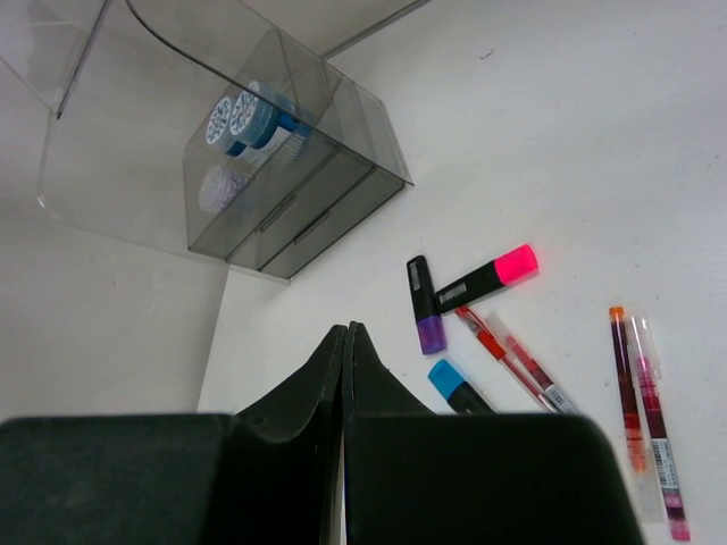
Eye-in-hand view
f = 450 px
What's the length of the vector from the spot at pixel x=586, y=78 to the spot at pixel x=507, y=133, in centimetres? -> 8.2
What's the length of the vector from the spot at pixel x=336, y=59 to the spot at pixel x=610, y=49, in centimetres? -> 46.0
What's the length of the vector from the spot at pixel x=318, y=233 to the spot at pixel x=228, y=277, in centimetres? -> 31.1
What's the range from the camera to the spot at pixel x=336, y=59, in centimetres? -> 73.3
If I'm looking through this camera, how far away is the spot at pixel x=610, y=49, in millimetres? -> 390
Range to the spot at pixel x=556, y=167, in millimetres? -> 398
